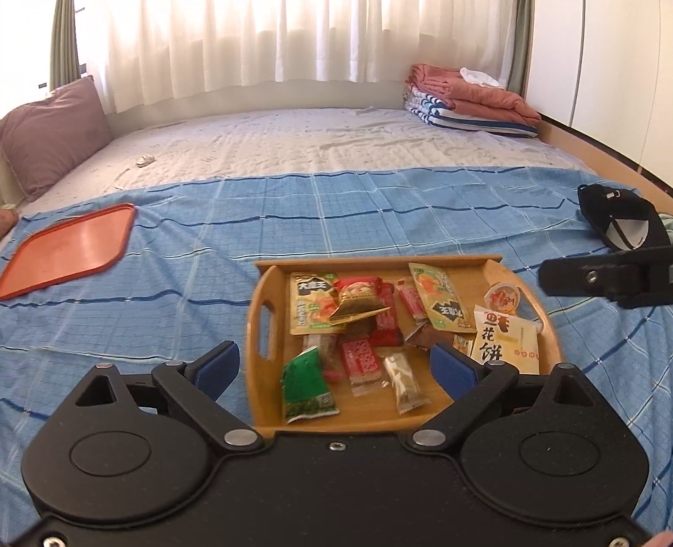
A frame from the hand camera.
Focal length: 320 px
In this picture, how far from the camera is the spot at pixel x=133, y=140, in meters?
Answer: About 1.143 meters from the camera.
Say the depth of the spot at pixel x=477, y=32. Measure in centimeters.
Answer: I'd estimate 121.5 centimeters.
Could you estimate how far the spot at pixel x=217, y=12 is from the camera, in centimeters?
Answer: It's roughly 100.9 centimeters from the lens.
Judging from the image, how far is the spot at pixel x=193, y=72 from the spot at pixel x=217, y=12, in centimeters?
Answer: approx 31.4 centimeters
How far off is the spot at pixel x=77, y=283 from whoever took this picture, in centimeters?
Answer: Around 42.2 centimeters.
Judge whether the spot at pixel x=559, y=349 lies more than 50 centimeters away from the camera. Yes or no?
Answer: No
